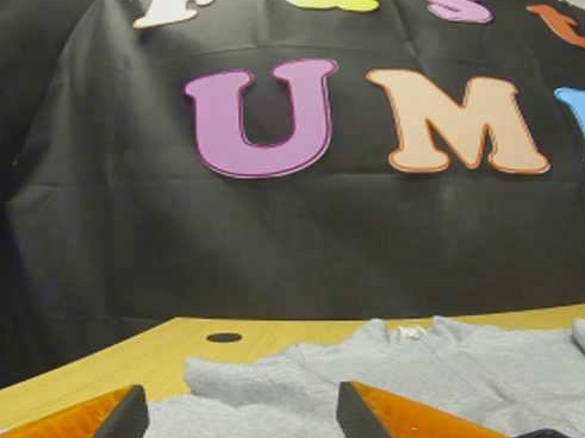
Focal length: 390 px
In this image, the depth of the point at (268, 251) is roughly 76.4 cm.
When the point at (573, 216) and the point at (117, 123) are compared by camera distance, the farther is the point at (117, 123).
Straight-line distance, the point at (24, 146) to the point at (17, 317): 46.6 cm.
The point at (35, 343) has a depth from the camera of 69.0 cm.
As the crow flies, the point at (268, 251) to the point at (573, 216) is 65.1 cm.
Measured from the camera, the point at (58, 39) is 76.0 cm away.
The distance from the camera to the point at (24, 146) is 72.9 cm.
